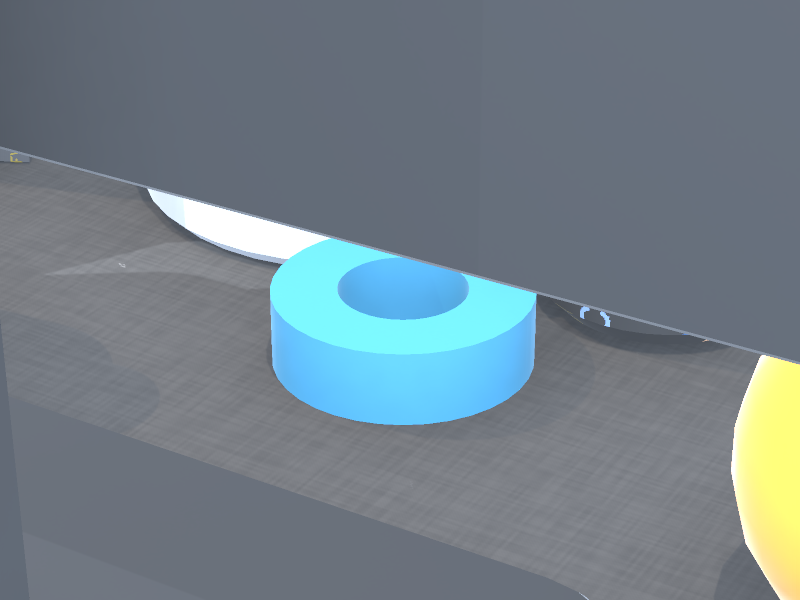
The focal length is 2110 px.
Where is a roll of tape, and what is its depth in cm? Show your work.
Pixel: (391, 353)
Edges: (271, 309), (527, 379)
Span in pixels = sqrt((527 - 271)**2 + (379 - 309)**2) = 265 px
Actual span ~ 6.4 cm
Distance from the camera = focal length * actual span / span in pixels = 2110 * 6.4 / 265 = 51.0 cm
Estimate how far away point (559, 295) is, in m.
0.283
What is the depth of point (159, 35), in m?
0.300
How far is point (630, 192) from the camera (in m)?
0.271
